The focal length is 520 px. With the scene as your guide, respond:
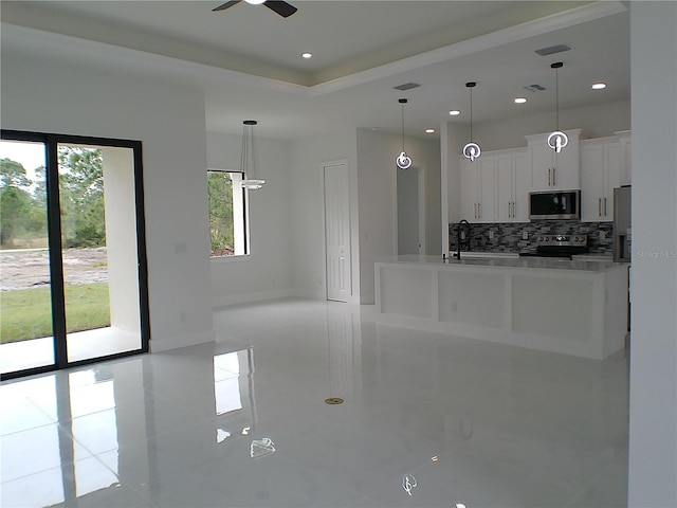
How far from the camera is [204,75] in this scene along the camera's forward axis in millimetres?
5410

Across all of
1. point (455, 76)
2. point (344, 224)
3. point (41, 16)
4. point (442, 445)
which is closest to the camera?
point (442, 445)

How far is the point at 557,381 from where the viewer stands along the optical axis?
445cm

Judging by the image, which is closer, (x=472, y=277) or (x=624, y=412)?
(x=624, y=412)

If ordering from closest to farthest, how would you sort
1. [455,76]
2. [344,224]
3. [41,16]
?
[41,16] < [455,76] < [344,224]

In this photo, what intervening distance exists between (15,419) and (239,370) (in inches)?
73.1

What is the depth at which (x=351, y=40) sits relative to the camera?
5234mm

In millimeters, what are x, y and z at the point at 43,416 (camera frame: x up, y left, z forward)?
(-1238, 2246, 3928)

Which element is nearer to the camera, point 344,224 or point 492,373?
point 492,373

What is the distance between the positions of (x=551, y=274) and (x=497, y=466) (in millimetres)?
2931

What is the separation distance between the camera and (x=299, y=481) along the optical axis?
2.85 m

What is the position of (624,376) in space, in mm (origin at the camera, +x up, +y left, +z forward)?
(-1081, -2532, 4559)

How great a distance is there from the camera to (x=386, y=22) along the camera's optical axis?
4.80 metres

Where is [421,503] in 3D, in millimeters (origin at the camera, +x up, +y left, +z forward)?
(-1260, -420, 2605)

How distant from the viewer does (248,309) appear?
845 cm

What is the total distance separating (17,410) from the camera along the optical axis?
4062mm

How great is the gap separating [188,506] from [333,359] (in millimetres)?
2764

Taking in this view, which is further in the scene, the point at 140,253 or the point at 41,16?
the point at 140,253

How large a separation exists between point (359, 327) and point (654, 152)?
5.17 metres

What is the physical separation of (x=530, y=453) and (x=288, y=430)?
1562 millimetres

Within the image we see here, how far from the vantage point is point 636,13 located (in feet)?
6.57

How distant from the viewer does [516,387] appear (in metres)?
4.31

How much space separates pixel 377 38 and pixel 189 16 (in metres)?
1.83
